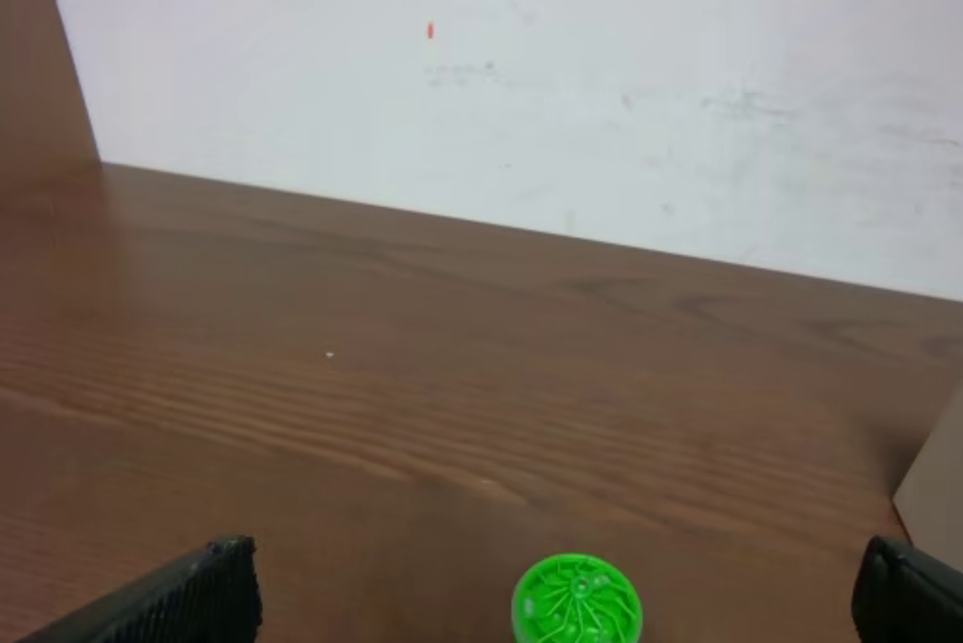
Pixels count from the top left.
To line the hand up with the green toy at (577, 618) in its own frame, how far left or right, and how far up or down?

Right by 0.011 meters, then down by 0.124 meters.

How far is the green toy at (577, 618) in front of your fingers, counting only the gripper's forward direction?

0.097 meters.

